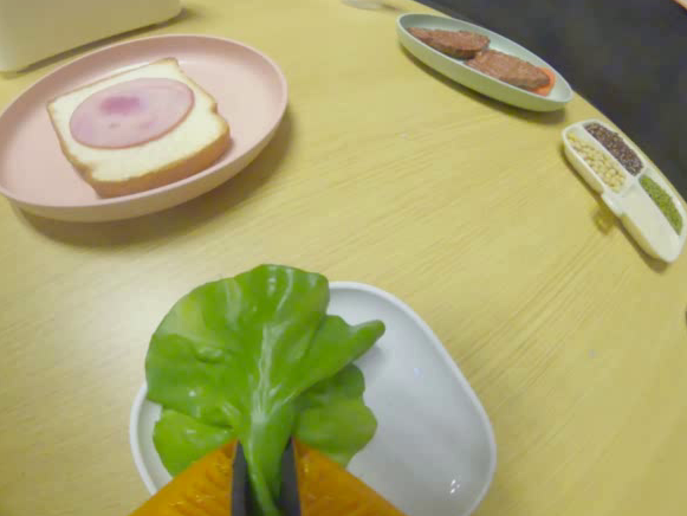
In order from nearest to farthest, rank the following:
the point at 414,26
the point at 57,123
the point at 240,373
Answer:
the point at 240,373 < the point at 57,123 < the point at 414,26

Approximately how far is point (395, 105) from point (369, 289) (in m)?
0.200

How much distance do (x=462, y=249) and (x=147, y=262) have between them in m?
0.183

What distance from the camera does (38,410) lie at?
0.419 feet

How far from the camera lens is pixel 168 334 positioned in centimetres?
13.9

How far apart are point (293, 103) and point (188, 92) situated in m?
0.089

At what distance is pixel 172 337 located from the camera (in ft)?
0.452

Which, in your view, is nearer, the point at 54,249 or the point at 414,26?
the point at 54,249

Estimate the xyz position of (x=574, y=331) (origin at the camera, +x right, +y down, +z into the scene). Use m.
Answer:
(0.155, 0.049, 0.220)

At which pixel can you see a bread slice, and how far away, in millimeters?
(138, 141), 190 millimeters

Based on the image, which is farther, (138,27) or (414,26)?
(414,26)

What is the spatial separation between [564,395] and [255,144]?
24.6 centimetres

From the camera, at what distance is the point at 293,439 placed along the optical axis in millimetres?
127

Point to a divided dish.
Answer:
(623, 199)

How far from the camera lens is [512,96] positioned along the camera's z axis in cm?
30.4

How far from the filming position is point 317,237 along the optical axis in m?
0.216

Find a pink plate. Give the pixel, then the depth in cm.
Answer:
[239,82], 25.2 cm

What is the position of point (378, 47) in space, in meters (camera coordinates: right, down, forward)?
(0.050, -0.260, 0.360)

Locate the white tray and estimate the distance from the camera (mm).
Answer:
(440, 425), 163 mm

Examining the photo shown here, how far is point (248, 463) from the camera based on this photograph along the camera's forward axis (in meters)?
0.110

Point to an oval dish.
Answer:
(523, 88)

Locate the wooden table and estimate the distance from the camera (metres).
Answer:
(428, 199), 0.249 metres

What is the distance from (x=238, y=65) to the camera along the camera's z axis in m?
0.255
